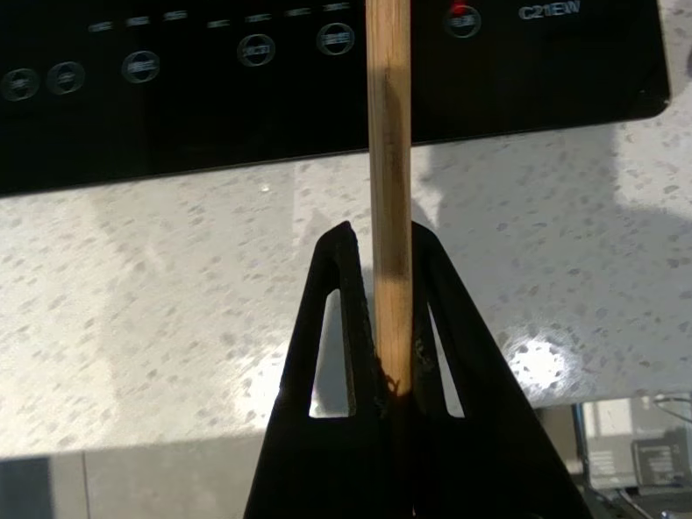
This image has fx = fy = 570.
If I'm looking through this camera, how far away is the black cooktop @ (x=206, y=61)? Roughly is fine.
22 centimeters

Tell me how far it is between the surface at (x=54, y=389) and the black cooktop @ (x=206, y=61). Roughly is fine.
14 centimeters

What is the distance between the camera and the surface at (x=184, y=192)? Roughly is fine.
22 centimeters

